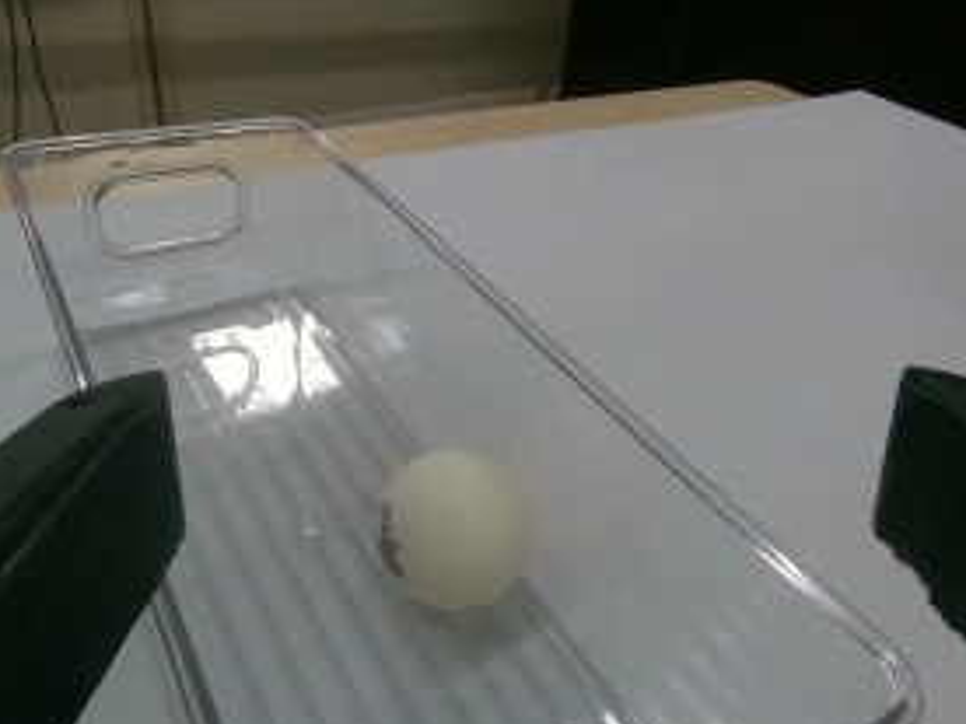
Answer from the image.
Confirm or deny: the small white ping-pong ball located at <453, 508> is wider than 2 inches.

No

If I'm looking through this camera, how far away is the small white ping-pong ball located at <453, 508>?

About 7.2 inches

